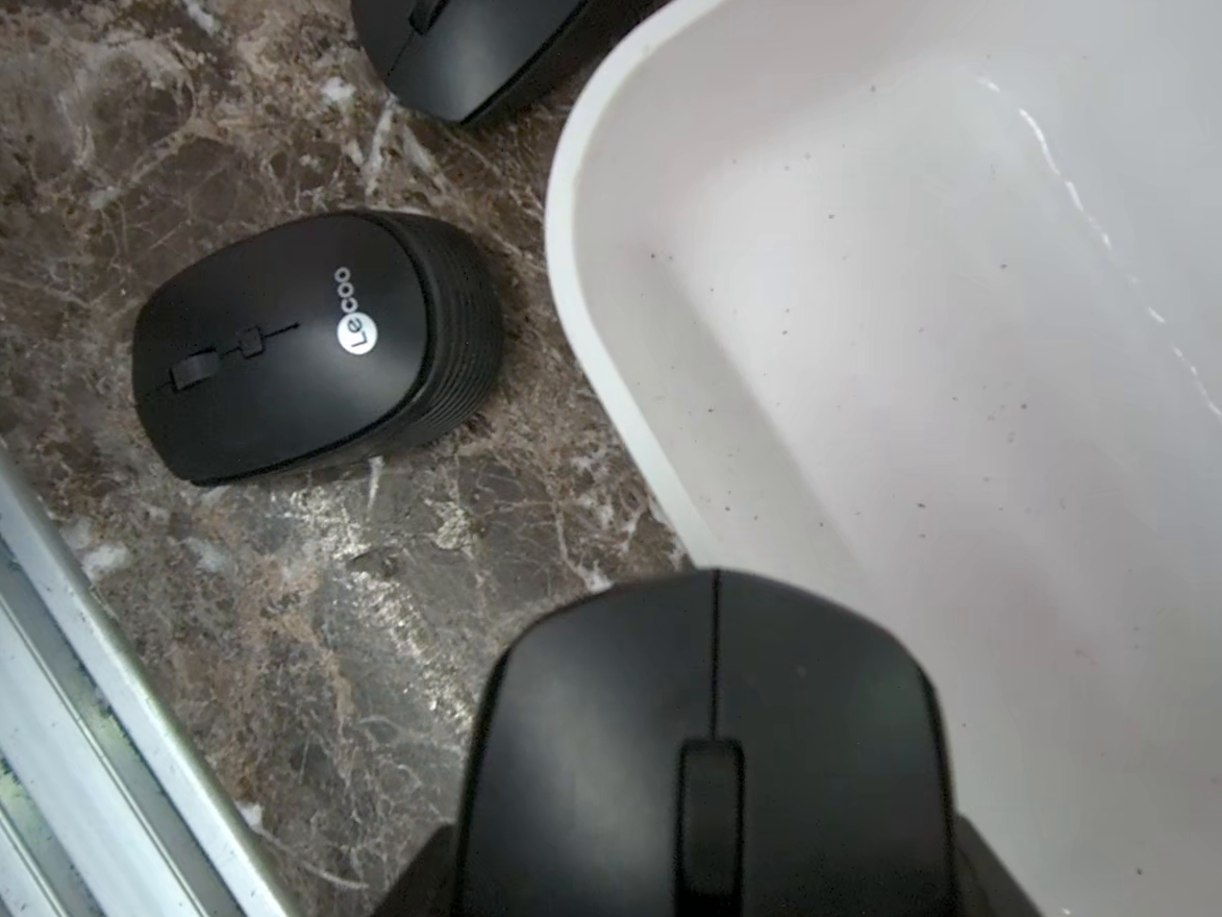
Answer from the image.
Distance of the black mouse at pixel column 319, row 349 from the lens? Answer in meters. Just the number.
0.173
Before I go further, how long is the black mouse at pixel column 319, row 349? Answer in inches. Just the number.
3.9
